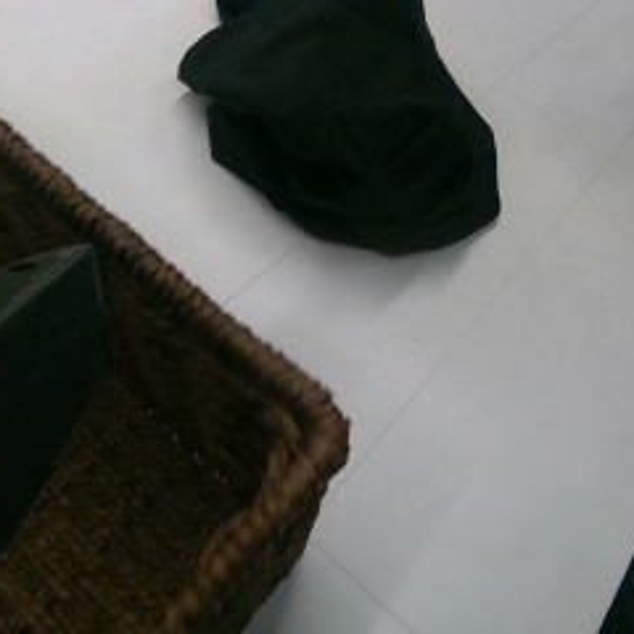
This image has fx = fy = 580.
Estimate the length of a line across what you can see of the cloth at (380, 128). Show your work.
Real span ≈ 15.0 cm
Opposite edges: (210, 128), (490, 128)
Apparent span = 490 - 210 = 280 px
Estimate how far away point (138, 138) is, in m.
0.308
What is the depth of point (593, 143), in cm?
37.7
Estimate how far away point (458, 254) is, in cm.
30.3
